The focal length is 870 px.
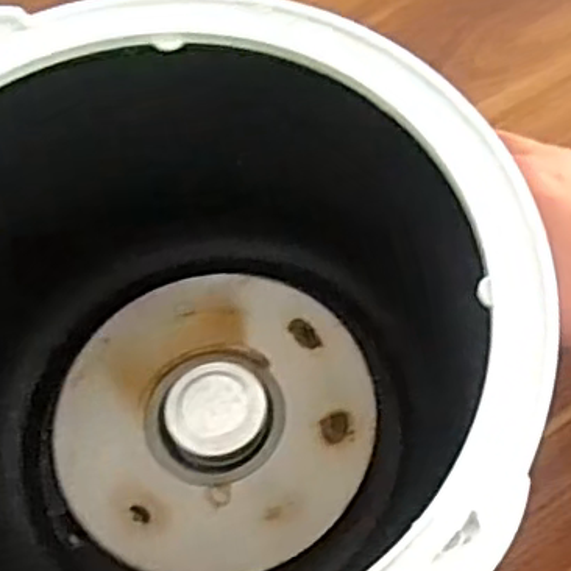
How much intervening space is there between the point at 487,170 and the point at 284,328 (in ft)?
0.378

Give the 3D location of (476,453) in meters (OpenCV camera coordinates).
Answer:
(0.046, 0.040, 0.203)

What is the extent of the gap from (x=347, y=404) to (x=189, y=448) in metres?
0.057

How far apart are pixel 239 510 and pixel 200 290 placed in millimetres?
87

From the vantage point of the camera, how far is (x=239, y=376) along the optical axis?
0.316 metres

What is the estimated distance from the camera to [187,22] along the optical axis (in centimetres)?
27.5

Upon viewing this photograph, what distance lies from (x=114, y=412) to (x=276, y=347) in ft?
0.206

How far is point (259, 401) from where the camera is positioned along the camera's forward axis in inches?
12.28

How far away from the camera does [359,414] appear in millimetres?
312

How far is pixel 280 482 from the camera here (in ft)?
0.997

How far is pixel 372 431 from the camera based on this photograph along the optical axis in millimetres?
310

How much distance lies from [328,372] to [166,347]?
6.1cm

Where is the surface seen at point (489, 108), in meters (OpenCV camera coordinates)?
(0.109, -0.094, 0.462)

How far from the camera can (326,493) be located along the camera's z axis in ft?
0.991

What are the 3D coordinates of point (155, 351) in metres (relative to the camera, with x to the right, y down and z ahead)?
(-0.047, 0.025, 0.331)

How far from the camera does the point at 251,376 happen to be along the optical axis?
31.7 centimetres

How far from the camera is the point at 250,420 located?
309 mm
